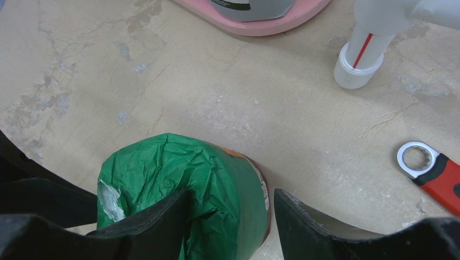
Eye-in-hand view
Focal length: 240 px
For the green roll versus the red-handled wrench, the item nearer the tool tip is the green roll.
